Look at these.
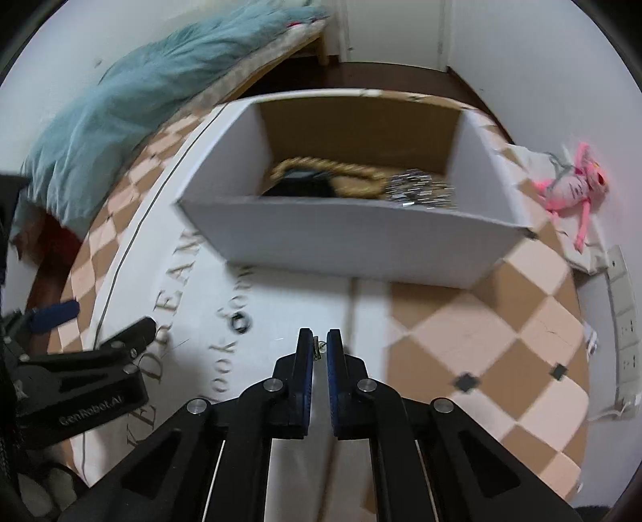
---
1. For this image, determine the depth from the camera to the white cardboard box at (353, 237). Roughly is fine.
116 mm
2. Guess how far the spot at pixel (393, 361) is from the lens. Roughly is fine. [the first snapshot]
130 mm
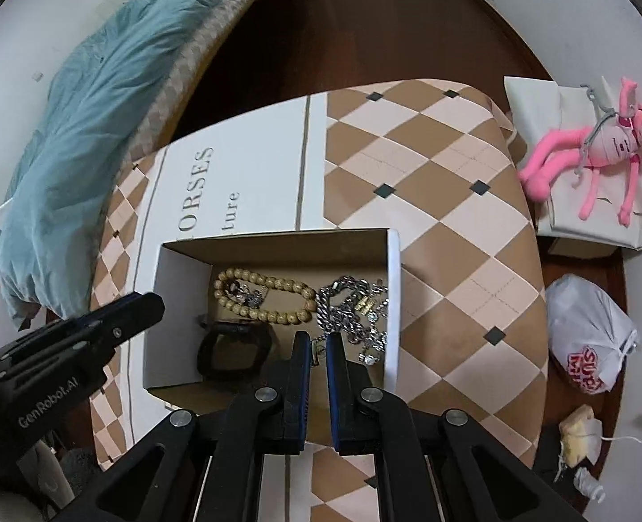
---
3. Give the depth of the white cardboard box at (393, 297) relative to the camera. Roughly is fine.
129 mm
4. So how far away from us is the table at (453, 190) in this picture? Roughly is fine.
202 mm
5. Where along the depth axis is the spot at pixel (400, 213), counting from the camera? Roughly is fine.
211 mm
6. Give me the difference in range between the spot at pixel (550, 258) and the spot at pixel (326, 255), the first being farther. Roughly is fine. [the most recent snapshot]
315 mm
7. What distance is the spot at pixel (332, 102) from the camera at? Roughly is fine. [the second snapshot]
264 mm
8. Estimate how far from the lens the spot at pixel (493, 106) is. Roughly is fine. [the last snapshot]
237 mm
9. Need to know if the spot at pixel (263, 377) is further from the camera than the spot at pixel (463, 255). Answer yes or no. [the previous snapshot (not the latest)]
Yes
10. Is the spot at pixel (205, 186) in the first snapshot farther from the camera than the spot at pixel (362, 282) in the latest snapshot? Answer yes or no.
No
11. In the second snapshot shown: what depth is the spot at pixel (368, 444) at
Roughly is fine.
61 mm
